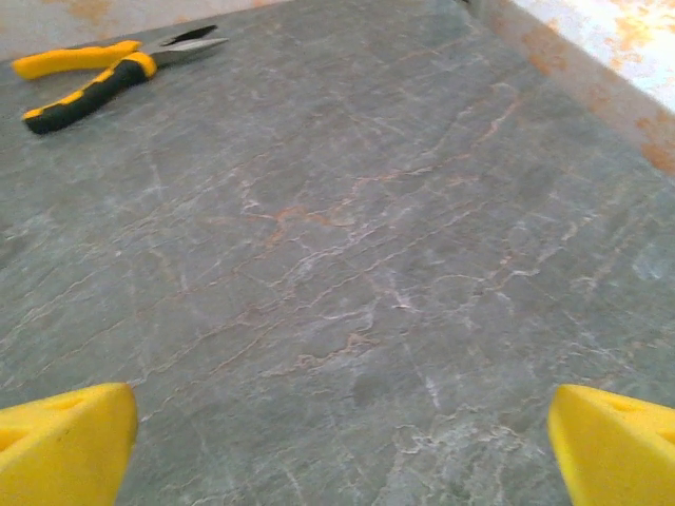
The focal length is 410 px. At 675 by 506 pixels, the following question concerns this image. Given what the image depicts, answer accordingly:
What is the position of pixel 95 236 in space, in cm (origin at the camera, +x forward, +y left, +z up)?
(22.2, 13.3, 0.7)

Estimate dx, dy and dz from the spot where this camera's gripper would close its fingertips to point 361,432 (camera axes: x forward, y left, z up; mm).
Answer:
(63, -7, -34)

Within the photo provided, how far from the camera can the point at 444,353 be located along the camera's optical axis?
17.3 cm

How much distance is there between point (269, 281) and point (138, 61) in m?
0.218

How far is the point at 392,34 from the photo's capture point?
1.100 ft

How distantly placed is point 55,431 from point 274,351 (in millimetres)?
111

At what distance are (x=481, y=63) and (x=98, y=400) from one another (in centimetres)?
31.6

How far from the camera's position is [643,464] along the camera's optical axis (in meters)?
0.066

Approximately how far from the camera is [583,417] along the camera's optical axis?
0.082 meters

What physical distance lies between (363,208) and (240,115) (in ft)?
0.393

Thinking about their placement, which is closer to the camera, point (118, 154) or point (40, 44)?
point (118, 154)

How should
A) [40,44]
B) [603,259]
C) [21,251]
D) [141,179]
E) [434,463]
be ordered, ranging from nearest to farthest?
1. [434,463]
2. [603,259]
3. [21,251]
4. [141,179]
5. [40,44]

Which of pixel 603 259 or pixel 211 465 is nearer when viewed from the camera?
pixel 211 465

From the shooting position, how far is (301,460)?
151 millimetres

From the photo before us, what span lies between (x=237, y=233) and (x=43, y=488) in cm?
15.9

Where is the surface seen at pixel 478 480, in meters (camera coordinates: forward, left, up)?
(0.144, -0.048, -0.082)

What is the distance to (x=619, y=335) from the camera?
6.82 inches

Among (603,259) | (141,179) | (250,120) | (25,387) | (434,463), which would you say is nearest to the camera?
(434,463)

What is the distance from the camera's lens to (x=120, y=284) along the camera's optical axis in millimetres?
202

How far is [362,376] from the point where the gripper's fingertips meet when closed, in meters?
0.078

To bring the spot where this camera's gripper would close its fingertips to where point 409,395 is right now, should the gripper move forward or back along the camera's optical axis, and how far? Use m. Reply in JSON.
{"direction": "forward", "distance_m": 0.070}

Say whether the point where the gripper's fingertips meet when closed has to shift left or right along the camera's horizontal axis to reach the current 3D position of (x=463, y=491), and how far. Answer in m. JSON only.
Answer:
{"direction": "right", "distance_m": 0.042}

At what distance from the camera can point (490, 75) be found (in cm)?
29.3

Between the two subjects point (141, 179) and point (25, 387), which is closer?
point (25, 387)

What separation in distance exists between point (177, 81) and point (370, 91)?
147 millimetres

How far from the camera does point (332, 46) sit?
328 mm

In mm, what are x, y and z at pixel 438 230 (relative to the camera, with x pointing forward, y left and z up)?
(212, -50, 10)
